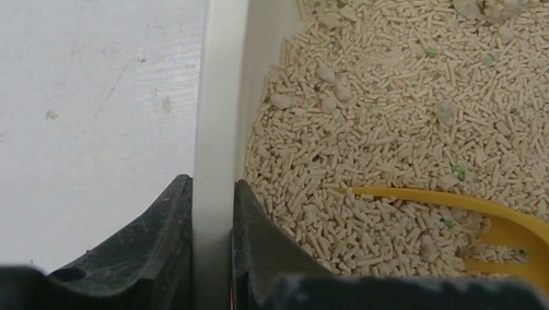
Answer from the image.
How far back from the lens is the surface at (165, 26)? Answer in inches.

I'd say 10.9 inches.

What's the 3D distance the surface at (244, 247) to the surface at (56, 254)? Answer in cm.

Straight line: 25.4 centimetres.

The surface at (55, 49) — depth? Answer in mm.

It's about 287 millimetres away.

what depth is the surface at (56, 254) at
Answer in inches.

Maybe 11.8 inches.

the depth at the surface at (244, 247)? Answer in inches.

I'd estimate 3.6 inches.

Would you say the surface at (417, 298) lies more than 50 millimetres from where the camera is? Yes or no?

No

